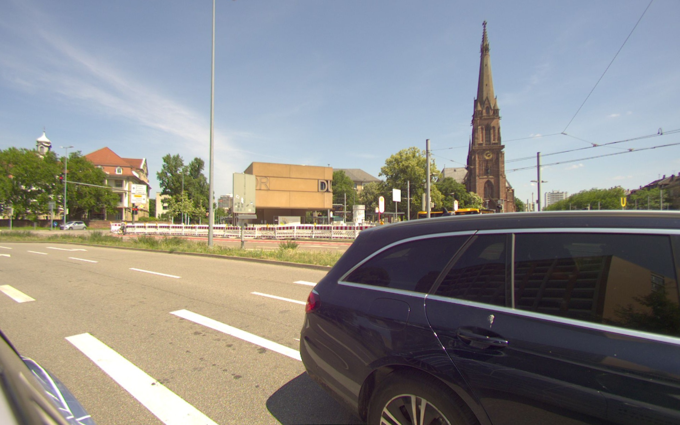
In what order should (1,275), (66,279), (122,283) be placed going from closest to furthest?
(122,283)
(66,279)
(1,275)

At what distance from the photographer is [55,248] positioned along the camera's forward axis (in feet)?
66.6

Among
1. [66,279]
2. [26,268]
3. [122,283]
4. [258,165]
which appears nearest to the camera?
[122,283]

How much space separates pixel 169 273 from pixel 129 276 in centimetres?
95

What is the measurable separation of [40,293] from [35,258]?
986 cm

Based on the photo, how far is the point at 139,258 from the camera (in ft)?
46.1

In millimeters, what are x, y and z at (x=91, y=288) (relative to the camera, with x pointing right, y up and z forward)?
(-5421, -1657, 7862)

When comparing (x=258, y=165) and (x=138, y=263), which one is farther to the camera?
(x=258, y=165)

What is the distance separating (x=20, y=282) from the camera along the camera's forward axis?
8.85 meters

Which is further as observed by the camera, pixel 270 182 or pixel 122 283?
pixel 270 182

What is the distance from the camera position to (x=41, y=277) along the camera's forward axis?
9.62m

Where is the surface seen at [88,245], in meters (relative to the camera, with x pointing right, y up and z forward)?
(-14.67, -1.98, 21.02)

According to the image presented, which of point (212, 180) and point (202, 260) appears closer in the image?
point (202, 260)

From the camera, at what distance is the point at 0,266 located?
12119mm

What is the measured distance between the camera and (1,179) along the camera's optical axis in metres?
72.6

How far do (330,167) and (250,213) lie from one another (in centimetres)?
2639

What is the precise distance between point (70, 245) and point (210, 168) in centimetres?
1339

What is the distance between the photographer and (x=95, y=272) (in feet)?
33.8

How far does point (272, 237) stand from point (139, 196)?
24.5m

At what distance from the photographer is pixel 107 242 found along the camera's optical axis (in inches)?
893

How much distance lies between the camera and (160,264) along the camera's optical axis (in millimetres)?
12082

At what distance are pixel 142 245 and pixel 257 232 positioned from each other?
1392cm

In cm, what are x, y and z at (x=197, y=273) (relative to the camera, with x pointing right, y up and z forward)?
(-380, -168, 980)
